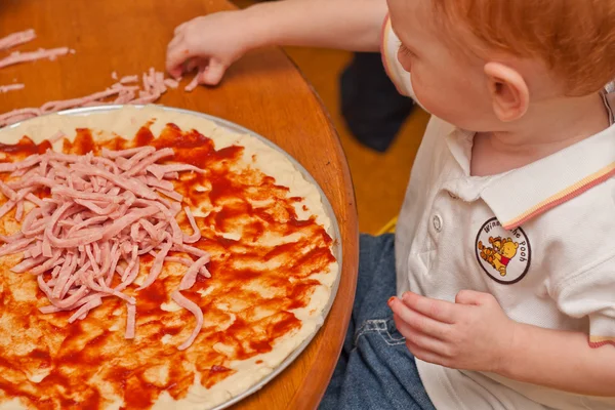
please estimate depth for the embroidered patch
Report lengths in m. Approx. 0.877m
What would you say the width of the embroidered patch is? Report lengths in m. Approx. 0.053m
